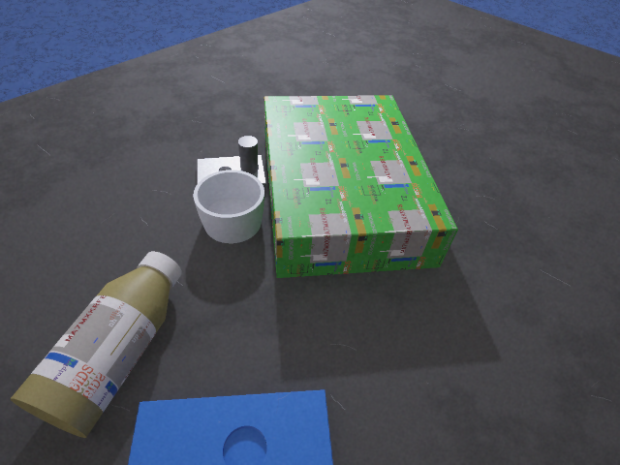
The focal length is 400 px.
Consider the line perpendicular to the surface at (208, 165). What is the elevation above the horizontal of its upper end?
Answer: 90 deg
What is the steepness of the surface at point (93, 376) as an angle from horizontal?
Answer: 46 deg
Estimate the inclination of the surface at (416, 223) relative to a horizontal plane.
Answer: 0 deg
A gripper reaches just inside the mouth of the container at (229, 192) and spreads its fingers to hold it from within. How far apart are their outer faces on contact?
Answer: 5.4 cm
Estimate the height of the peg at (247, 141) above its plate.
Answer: 3.4 cm
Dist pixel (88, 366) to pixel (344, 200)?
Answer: 21.3 cm
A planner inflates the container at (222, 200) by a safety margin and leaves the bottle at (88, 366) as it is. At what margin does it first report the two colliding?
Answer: 5.0 cm
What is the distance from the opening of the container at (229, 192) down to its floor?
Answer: 2.9 cm
